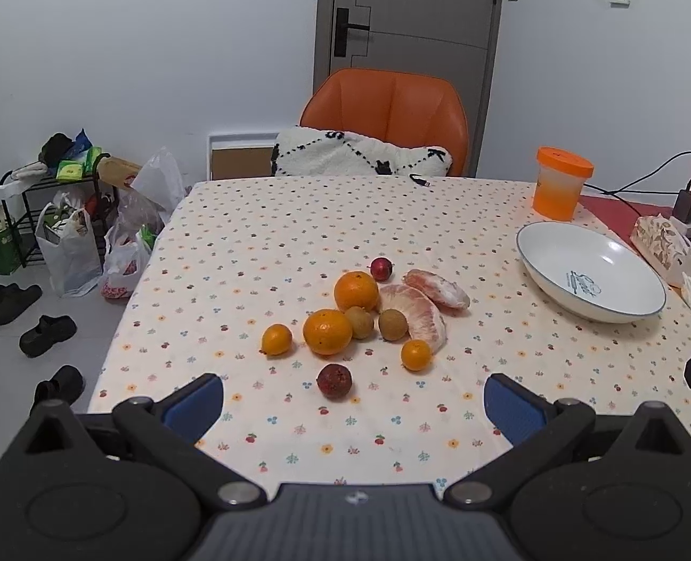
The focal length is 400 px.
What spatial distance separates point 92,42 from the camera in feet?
4.241

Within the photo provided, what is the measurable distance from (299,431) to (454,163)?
2.969 feet

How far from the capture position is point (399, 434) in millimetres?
262

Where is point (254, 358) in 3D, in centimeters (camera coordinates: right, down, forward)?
(-7.5, 6.4, 31.5)

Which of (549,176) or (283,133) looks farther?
(283,133)

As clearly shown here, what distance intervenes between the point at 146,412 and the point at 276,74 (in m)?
1.803

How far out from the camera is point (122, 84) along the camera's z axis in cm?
144.7

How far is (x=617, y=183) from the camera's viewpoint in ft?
3.438

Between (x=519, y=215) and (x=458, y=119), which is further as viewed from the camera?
(x=458, y=119)

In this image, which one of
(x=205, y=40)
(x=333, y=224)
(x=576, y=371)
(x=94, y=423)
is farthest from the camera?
(x=205, y=40)

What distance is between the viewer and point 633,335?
0.355m

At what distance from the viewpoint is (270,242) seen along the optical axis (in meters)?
0.472

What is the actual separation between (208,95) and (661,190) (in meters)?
1.792

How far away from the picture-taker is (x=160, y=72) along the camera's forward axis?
1466 millimetres

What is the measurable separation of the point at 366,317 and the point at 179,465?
27.4 centimetres

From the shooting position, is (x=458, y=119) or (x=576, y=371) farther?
(x=458, y=119)

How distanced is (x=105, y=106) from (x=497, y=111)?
1.882 m

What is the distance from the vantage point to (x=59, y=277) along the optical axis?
1.430 m

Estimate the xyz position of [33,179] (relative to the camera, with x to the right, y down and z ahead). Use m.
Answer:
(-1.492, -0.483, 1.412)

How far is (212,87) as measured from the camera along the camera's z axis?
1.565 m

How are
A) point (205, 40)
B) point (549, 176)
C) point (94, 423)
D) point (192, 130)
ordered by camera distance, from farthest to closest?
point (192, 130) > point (205, 40) > point (549, 176) > point (94, 423)

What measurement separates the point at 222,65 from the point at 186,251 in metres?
1.452

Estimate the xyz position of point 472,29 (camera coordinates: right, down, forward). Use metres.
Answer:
(0.605, -1.216, 1.570)
